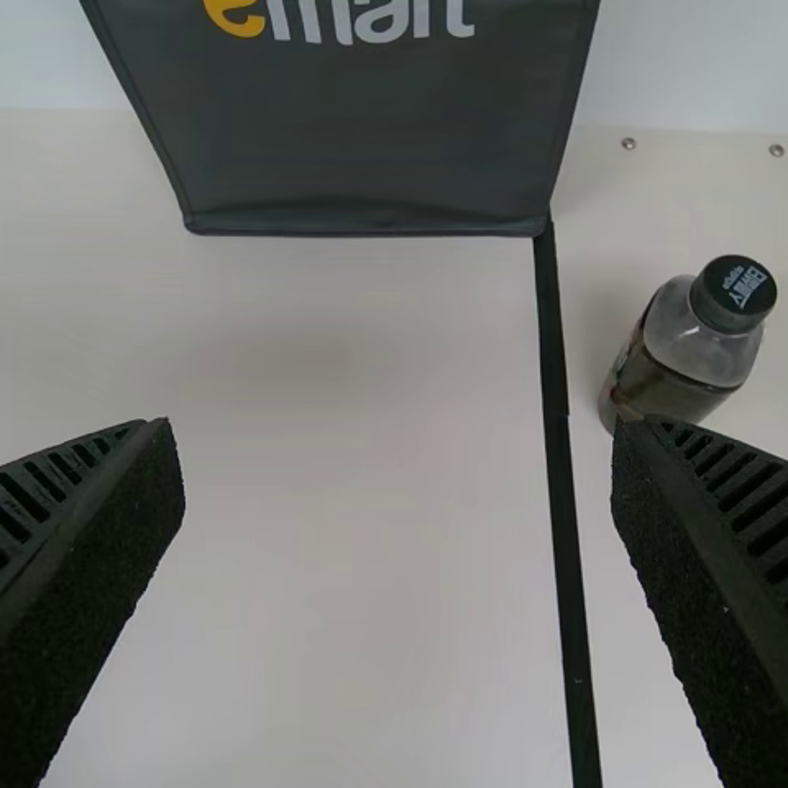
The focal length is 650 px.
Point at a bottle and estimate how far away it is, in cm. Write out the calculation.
Position in the image: (688, 347)
Opposite edges: (639, 321), (742, 382)
Apparent size = sqrt((742 - 639)^2 + (382 - 321)^2) = 120 px
Physical size: about 6.5 cm
Depth = focal length * physical size / apparent size = 650 * 6.5 / 120 = 35.2 cm
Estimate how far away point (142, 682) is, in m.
0.38
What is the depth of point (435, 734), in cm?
37.9
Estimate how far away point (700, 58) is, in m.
0.53
